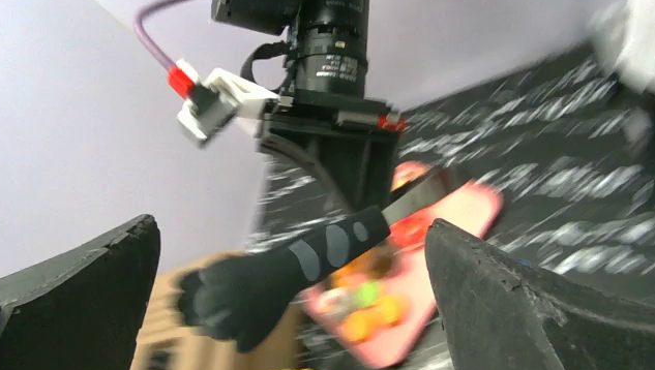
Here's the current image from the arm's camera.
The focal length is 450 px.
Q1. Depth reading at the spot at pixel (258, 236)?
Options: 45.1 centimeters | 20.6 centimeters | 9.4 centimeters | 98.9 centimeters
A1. 98.9 centimeters

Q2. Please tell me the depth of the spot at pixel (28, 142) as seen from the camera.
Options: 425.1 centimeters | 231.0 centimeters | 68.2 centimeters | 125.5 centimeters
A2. 68.2 centimeters

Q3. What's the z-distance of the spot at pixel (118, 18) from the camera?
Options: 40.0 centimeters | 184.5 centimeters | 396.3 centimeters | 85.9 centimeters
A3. 85.9 centimeters

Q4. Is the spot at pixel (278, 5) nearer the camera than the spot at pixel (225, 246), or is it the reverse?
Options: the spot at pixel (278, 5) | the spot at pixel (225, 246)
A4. the spot at pixel (278, 5)

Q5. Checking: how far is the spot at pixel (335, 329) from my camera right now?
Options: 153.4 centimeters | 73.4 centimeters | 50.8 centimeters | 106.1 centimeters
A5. 73.4 centimeters

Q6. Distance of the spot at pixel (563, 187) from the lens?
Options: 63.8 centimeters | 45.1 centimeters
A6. 63.8 centimeters

